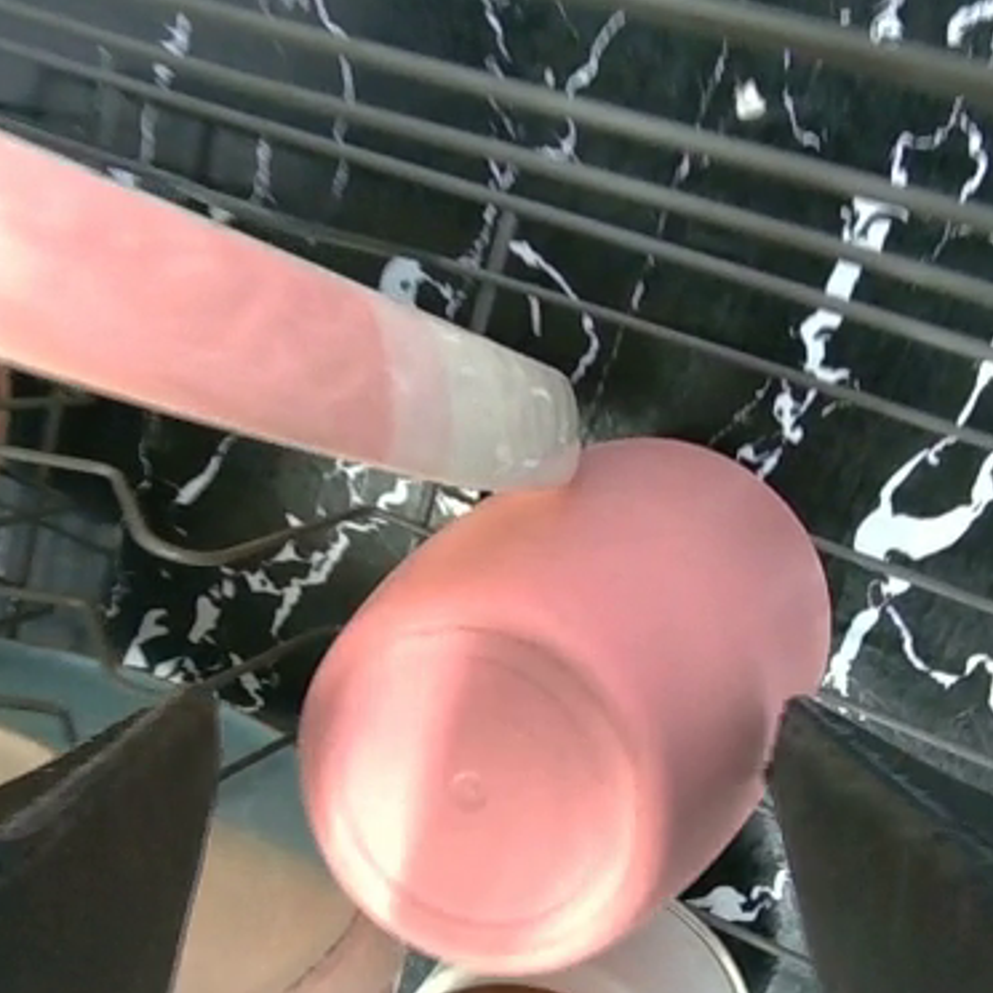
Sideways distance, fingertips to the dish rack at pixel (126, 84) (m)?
left by 0.095
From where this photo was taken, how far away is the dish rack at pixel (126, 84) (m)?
0.274
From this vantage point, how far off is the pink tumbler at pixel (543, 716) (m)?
0.127
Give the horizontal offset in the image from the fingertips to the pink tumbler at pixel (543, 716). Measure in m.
right by 0.007
